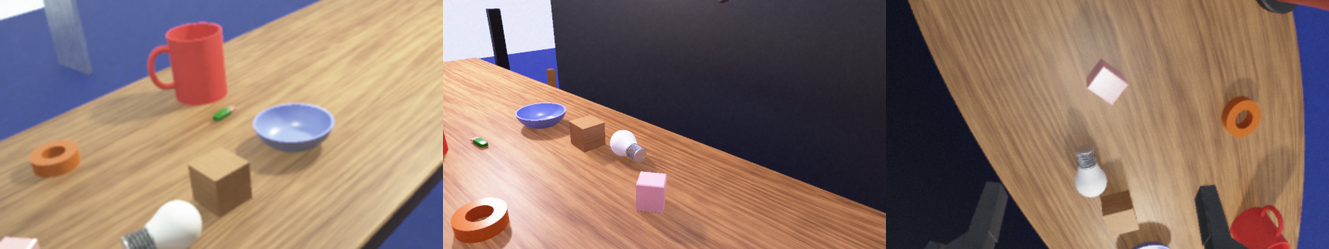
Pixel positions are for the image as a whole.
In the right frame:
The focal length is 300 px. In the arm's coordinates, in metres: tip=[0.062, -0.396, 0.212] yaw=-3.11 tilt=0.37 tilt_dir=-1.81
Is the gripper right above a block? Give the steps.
Block: pixel (1107, 81)
Spot straight below the gripper: (1086, 56)
Offset right in the picture ≈ 0.022 m
Offset up in the picture ≈ -0.022 m
Picture right, in the arm's axes = (cos(yaw), sin(yaw)) = (cos(-3.11), sin(-3.11)) = (-1.000, -0.032)
Picture up, in the arm's axes = (-sin(yaw), cos(yaw)) = (0.032, -1.000)
Move = offset right · picture right + offset up · picture up = 0.022 · (-1.000, -0.032) + (-0.022) · (0.032, -1.000) = (-0.023, 0.021) m
New position = tip + move = (0.062, -0.396) + (-0.023, 0.021) = (0.039, -0.375) m
Distance to move = √((-0.023)² + 0.021²) = 0.031 m
Lined up (within 0.02 m)? 0.031 ≥ 0.02, so no
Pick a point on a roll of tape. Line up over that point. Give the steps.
Roll of tape: pixel (1247, 122)
Spot straight below the gripper: (1086, 56)
Offset right in the picture ≈ 0.246 m
Offset up in the picture ≈ -0.102 m
Picture right, in the arm's axes = (cos(yaw), sin(yaw)) = (cos(-3.11), sin(-3.11)) = (-1.000, -0.032)
Picture up, in the arm's axes = (-sin(yaw), cos(yaw)) = (0.032, -1.000)
Move = offset right · picture right + offset up · picture up = 0.246 · (-1.000, -0.032) + (-0.102) · (0.032, -1.000) = (-0.249, 0.094) m
New position = tip + move = (0.062, -0.396) + (-0.249, 0.094) = (-0.187, -0.302) m
Distance to move = √((-0.249)² + 0.094²) = 0.266 m
Lined up before moving (within 0.02 m)? 0.266 ≥ 0.02, so no
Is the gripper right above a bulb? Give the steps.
Bulb: pixel (1088, 173)
Spot straight below the gripper: (1086, 56)
Offset right in the picture ≈ -0.003 m
Offset up in the picture ≈ -0.153 m
Picture right, in the arm's axes = (cos(yaw), sin(yaw)) = (cos(-3.11), sin(-3.11)) = (-1.000, -0.032)
Picture up, in the arm's axes = (-sin(yaw), cos(yaw)) = (0.032, -1.000)
Move = offset right · picture right + offset up · picture up = -0.003 · (-1.000, -0.032) + (-0.153) · (0.032, -1.000) = (-0.002, 0.153) m
New position = tip + move = (0.062, -0.396) + (-0.002, 0.153) = (0.060, -0.243) m
Distance to move = √((-0.002)² + 0.153²) = 0.153 m
Lined up (within 0.02 m)? 0.153 ≥ 0.02, so no
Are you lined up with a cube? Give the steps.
Cube: pixel (1119, 213)
Spot straight below the gripper: (1086, 56)
Offset right in the picture ≈ 0.040 m
Offset up in the picture ≈ -0.224 m
Picture right, in the arm's axes = (cos(yaw), sin(yaw)) = (cos(-3.11), sin(-3.11)) = (-1.000, -0.032)
Picture up, in the arm's axes = (-sin(yaw), cos(yaw)) = (0.032, -1.000)
Move = offset right · picture right + offset up · picture up = 0.040 · (-1.000, -0.032) + (-0.224) · (0.032, -1.000) = (-0.047, 0.223) m
New position = tip + move = (0.062, -0.396) + (-0.047, 0.223) = (0.015, -0.173) m
Distance to move = √((-0.047)² + 0.223²) = 0.228 m
Lined up (within 0.02 m)? 0.228 ≥ 0.02, so no
